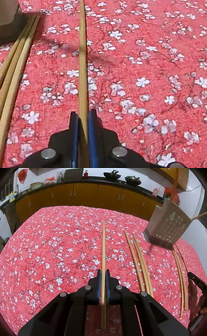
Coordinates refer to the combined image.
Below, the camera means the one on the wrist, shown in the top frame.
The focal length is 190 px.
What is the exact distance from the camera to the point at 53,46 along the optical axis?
0.18 meters

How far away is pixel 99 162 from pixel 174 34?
166mm

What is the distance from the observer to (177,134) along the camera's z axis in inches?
4.84

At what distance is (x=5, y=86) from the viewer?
146mm

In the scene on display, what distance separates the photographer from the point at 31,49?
0.18 meters

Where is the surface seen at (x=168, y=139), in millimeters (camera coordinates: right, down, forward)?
(46, 39, 121)

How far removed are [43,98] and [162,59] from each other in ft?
0.37

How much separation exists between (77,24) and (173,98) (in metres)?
0.13

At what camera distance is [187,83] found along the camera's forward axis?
14.9cm

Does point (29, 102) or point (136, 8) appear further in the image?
point (136, 8)

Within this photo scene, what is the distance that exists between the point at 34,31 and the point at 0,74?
0.07 meters

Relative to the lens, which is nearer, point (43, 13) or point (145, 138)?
point (145, 138)

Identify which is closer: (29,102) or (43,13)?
(29,102)

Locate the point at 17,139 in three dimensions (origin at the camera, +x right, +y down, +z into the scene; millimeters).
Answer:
(-63, 42, 122)

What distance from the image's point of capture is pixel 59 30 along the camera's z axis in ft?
0.64

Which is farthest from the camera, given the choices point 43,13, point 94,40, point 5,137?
point 43,13

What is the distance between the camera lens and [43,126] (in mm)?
129

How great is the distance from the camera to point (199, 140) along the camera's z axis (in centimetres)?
11.9

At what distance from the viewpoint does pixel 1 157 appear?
4.41 inches

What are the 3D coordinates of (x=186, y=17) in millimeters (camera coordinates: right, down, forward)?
(110, -84, 211)

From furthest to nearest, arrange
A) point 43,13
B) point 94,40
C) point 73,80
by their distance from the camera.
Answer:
point 43,13 > point 94,40 > point 73,80

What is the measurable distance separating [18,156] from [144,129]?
0.302 ft

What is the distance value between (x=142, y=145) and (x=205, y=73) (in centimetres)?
9.3
